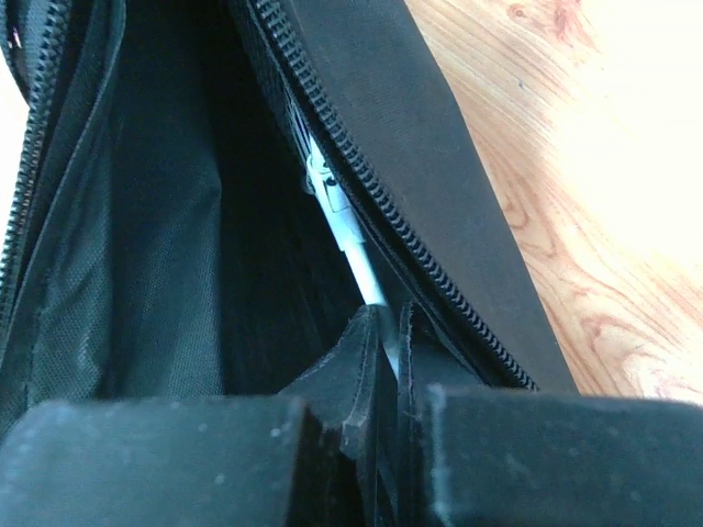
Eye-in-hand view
The point at 672,395 — depth in cm? -> 18.3 cm
What's the length of the vector from the point at 632,376 to the point at 491,62 in cm? -> 15.2 cm
From this vantage point, how far off is the point at 514,400 in cm? -> 3.4 cm
Please estimate how far the point at 9,156 lies from the point at 672,395. In cm, please. -> 42.6 cm
I'm wondering how far the point at 514,400 is from the point at 638,52. In cm, please. -> 21.2 cm
